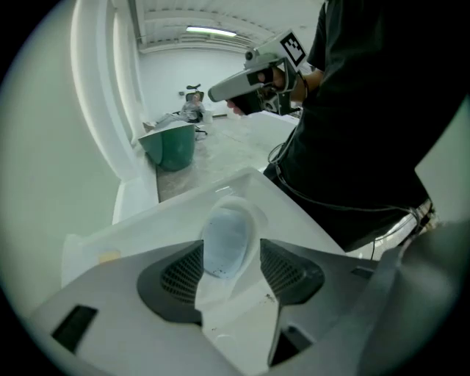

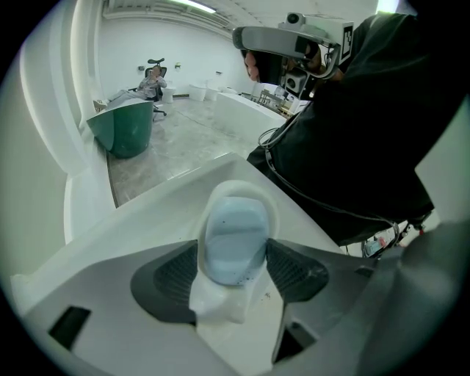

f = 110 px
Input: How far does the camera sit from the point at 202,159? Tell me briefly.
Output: The point at 202,159 is at a depth of 1.36 metres.
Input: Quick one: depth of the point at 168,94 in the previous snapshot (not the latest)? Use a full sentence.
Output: The point at 168,94 in the previous snapshot (not the latest) is at a depth of 2.16 metres.
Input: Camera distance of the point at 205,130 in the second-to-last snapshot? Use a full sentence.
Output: The distance from the camera to the point at 205,130 in the second-to-last snapshot comes out to 2.46 metres.
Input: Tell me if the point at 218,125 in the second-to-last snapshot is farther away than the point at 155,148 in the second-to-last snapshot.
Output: Yes
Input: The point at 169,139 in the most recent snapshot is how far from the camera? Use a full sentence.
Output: The depth at the point at 169,139 in the most recent snapshot is 1.39 metres.
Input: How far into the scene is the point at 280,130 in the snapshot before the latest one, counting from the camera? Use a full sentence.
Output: The estimated depth of the point at 280,130 in the snapshot before the latest one from the camera is 1.62 metres.
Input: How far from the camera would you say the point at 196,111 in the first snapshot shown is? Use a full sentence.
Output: The estimated depth of the point at 196,111 in the first snapshot shown from the camera is 2.13 metres.
